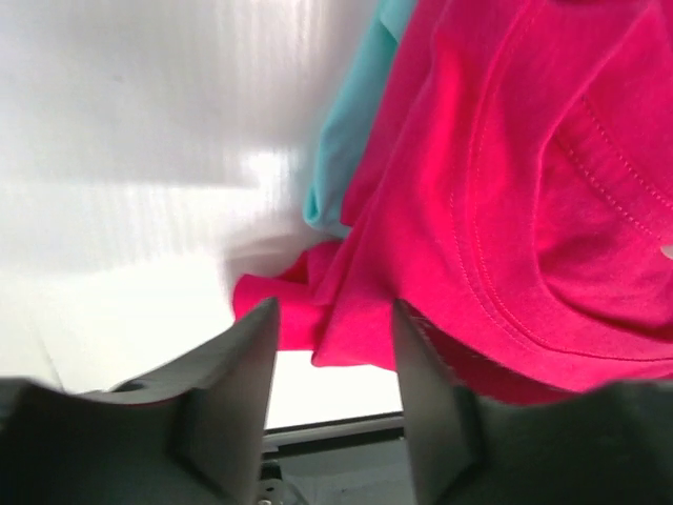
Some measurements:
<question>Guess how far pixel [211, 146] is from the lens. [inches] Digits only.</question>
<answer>6.5</answer>
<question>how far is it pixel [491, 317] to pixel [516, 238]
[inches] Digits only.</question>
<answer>1.4</answer>
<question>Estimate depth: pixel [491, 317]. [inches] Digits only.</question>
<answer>6.7</answer>
